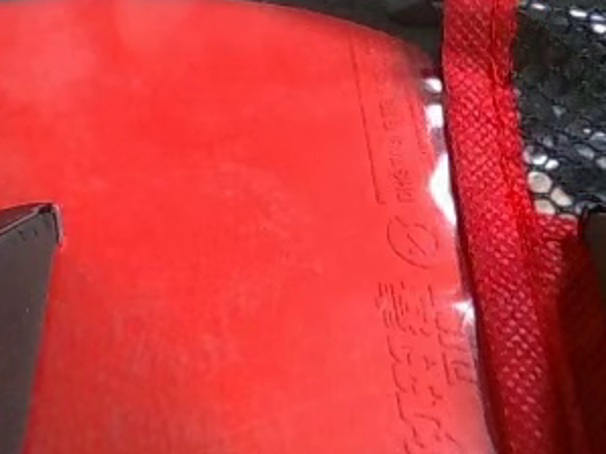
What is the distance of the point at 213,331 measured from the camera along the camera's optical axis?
0.10m

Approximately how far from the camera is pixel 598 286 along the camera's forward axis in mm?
105

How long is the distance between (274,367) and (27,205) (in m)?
0.04

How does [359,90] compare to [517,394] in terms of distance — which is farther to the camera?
[359,90]

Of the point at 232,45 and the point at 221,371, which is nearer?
the point at 221,371

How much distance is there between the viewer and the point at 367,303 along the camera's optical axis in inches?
4.26

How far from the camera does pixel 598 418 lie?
0.325 ft

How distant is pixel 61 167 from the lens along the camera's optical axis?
0.11m

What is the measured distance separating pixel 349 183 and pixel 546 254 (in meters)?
0.03

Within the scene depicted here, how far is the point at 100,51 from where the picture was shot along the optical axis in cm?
12.6

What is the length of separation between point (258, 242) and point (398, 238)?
1.9cm

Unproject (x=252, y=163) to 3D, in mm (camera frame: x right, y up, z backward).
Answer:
(-8, 10, -118)

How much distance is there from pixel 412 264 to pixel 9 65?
69 mm

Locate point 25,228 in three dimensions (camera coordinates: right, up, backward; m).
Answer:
(-0.033, 0.000, -0.094)

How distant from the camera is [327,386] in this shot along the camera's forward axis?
0.336 feet

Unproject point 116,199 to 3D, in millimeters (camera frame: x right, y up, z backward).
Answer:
(-27, 4, -113)

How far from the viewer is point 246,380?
0.335ft

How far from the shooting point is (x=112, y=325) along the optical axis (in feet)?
0.34

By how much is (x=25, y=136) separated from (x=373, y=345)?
5.9 centimetres

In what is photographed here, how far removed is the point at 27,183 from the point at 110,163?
0.040 ft
